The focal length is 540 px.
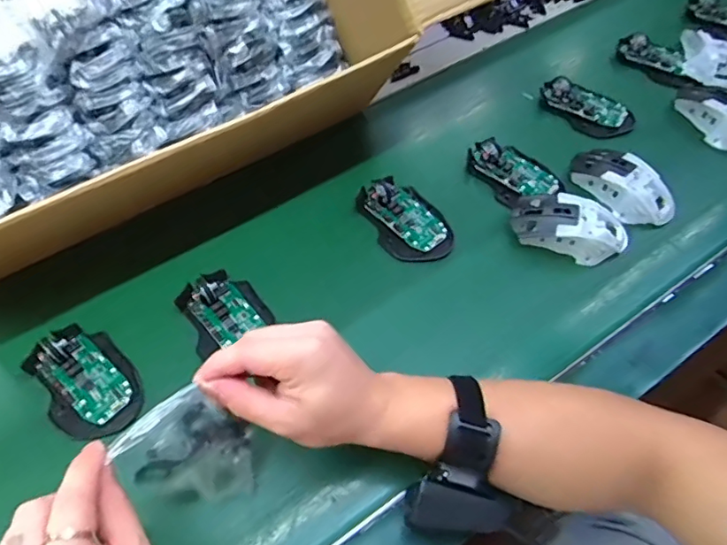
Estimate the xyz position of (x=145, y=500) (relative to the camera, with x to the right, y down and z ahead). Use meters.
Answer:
(-0.169, 0.177, 0.416)

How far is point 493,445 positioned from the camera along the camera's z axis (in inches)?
14.65

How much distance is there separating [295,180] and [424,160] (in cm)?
17.5

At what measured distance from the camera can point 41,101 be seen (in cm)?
51.7

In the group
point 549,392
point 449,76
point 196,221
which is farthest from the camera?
point 449,76

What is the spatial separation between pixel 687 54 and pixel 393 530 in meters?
0.68

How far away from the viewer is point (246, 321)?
0.50 meters

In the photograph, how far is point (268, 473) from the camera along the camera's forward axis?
0.44 meters

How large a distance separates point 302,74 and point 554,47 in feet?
2.25

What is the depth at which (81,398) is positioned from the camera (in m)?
0.46

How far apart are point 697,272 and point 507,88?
0.80 metres

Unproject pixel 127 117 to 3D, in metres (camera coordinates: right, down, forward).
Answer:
(-0.244, -0.160, 0.554)

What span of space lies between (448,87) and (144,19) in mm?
865

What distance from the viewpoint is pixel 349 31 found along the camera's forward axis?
61.2 centimetres

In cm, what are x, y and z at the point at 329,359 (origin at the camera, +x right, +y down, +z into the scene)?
(-2.2, 5.7, 35.2)

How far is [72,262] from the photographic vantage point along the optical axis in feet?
2.11

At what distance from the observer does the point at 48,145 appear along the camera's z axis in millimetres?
522

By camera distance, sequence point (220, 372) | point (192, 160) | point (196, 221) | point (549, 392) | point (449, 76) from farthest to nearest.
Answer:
point (449, 76), point (196, 221), point (192, 160), point (549, 392), point (220, 372)

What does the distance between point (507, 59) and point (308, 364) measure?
1015mm

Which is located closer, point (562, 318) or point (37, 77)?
point (37, 77)

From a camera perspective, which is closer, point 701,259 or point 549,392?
point 549,392

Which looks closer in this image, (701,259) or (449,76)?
(701,259)

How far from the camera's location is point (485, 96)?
4.161ft
